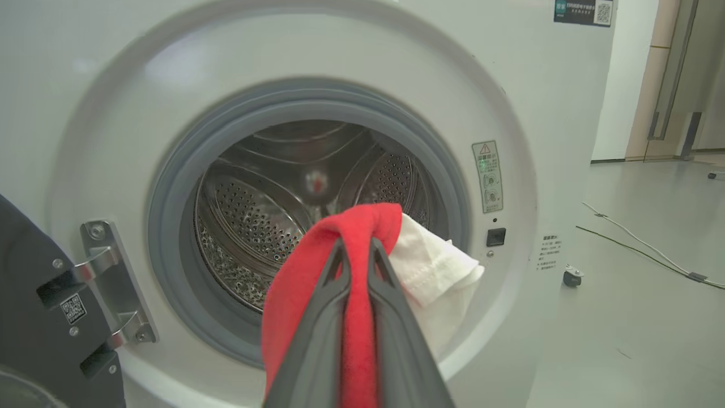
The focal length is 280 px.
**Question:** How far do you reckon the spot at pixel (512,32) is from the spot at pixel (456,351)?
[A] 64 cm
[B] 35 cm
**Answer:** B

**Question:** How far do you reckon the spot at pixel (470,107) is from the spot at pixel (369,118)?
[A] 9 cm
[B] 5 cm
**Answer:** A

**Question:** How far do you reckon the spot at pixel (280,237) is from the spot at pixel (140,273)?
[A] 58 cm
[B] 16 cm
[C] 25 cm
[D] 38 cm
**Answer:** D

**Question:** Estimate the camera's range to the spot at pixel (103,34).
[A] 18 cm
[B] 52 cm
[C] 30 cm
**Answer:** A

